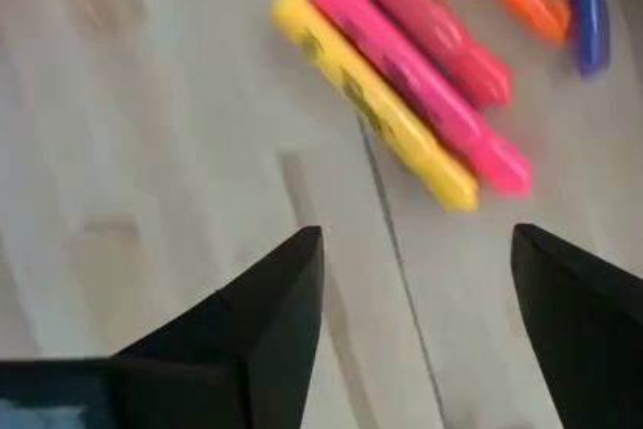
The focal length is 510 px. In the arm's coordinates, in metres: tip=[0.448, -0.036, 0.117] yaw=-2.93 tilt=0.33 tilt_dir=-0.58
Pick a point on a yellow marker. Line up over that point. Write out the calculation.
Yellow marker: pixel (300, 20)
Going straight down, the gripper lands at: (463, 178)
Offset right in the picture ≈ -0.069 m
Offset up in the picture ≈ 0.067 m
Picture right, in the arm's axes = (cos(yaw), sin(yaw)) = (cos(-2.93), sin(-2.93)) = (-0.978, -0.210)
Picture up, in the arm's axes = (-sin(yaw), cos(yaw)) = (0.210, -0.978)
Move = offset right * picture right + offset up * picture up = -0.069 * (-0.978, -0.210) + 0.067 * (0.210, -0.978) = (0.082, -0.051) m
New position = tip + move = (0.448, -0.036) + (0.082, -0.051) = (0.530, -0.087) m
Length of the move = sqrt(0.082^2 + (-0.051)^2) = 0.097 m
Lined up to begin with (within 0.02 m)? 0.097 >= 0.02, so no
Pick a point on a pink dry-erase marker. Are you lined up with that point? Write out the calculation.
Pink dry-erase marker: pixel (497, 160)
Going straight down, the gripper lands at: (463, 178)
Offset right in the picture ≈ 0.014 m
Offset up in the picture ≈ 0.008 m
Picture right, in the arm's axes = (cos(yaw), sin(yaw)) = (cos(-2.93), sin(-2.93)) = (-0.978, -0.210)
Picture up, in the arm's axes = (-sin(yaw), cos(yaw)) = (0.210, -0.978)
Move = offset right * picture right + offset up * picture up = 0.014 * (-0.978, -0.210) + 0.008 * (0.210, -0.978) = (-0.012, -0.011) m
New position = tip + move = (0.448, -0.036) + (-0.012, -0.011) = (0.436, -0.047) m
Length of the move = sqrt((-0.012)^2 + (-0.011)^2) = 0.016 m
Lined up (within 0.02 m)? 0.016 < 0.02, so yes
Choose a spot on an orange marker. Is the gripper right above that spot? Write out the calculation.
Orange marker: pixel (535, 0)
Going straight down, the gripper lands at: (463, 178)
Offset right in the picture ≈ 0.027 m
Offset up in the picture ≈ 0.073 m
Picture right, in the arm's axes = (cos(yaw), sin(yaw)) = (cos(-2.93), sin(-2.93)) = (-0.978, -0.210)
Picture up, in the arm's axes = (-sin(yaw), cos(yaw)) = (0.210, -0.978)
Move = offset right * picture right + offset up * picture up = 0.027 * (-0.978, -0.210) + 0.073 * (0.210, -0.978) = (-0.011, -0.077) m
New position = tip + move = (0.448, -0.036) + (-0.011, -0.077) = (0.437, -0.113) m
Length of the move = sqrt((-0.011)^2 + (-0.077)^2) = 0.078 m
Lined up (within 0.02 m)? 0.078 >= 0.02, so no
